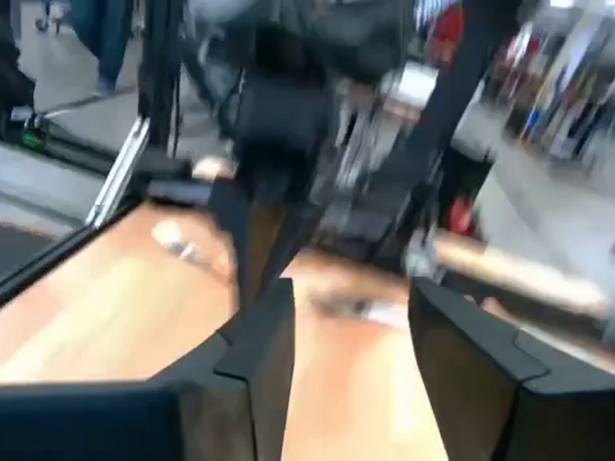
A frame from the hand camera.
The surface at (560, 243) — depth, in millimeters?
3215 mm
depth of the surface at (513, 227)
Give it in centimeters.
324.9 cm
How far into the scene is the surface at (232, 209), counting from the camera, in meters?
0.279 m
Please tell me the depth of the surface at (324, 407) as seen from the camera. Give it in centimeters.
37.6 cm
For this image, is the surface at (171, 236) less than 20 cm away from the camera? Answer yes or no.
no
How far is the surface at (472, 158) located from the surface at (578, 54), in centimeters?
309.4 cm
